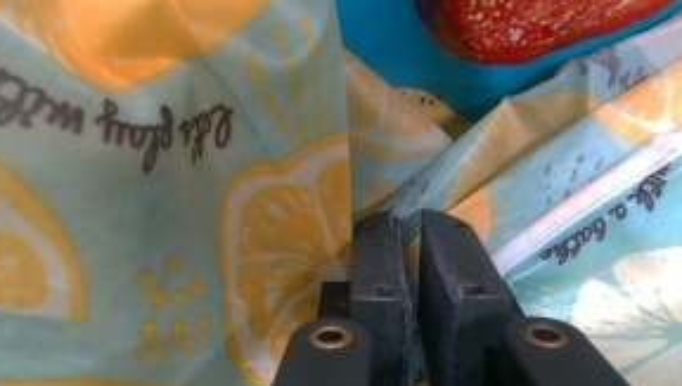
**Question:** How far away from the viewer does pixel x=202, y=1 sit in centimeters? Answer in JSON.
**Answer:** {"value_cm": 7.3}

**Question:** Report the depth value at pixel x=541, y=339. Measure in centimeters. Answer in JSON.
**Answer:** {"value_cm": 7.0}

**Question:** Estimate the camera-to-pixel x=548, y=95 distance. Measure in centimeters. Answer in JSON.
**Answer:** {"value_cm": 11.5}

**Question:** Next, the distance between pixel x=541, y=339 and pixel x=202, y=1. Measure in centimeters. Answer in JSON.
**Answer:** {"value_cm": 6.7}

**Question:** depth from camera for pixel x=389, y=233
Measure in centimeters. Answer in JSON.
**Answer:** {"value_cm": 10.0}

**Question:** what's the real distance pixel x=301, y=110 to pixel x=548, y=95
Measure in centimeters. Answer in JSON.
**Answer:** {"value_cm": 6.0}

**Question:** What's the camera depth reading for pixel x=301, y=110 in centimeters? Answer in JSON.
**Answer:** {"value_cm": 8.7}

